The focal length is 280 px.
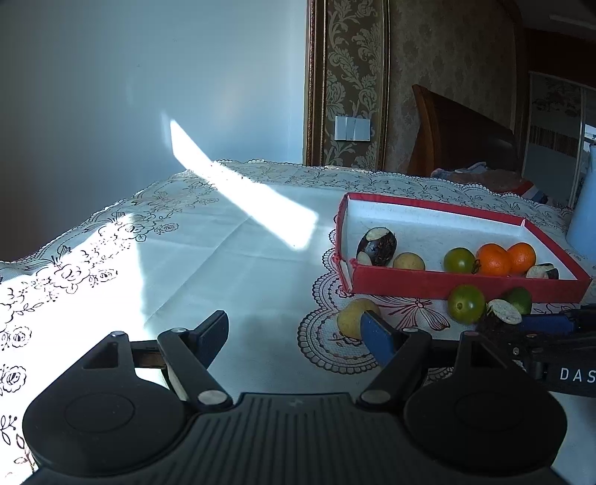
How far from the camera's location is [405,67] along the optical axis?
1.03 metres

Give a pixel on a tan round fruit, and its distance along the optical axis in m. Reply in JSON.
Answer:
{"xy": [351, 317], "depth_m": 0.179}

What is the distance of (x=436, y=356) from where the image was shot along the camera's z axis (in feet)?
0.29

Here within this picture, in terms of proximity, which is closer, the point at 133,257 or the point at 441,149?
the point at 133,257

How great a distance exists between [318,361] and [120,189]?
2.671 feet

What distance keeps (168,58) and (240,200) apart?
1.933 ft

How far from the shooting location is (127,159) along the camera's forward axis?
693 millimetres

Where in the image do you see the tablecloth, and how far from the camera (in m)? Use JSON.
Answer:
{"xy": [223, 254], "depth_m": 0.286}

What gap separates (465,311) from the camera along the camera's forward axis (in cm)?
18.4

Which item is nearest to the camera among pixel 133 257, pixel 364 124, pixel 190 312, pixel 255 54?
pixel 190 312

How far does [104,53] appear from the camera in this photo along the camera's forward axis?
512mm

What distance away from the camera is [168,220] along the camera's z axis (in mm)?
364

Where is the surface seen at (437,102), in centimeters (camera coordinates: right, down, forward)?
(72.2, -73.4, 113.2)

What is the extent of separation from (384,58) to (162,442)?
1237mm

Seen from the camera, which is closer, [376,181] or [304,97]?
[376,181]

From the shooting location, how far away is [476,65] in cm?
131.8

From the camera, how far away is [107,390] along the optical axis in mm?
53

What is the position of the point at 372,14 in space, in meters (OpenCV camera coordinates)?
(0.310, -0.923, 0.782)

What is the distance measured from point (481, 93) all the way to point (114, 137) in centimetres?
220.2
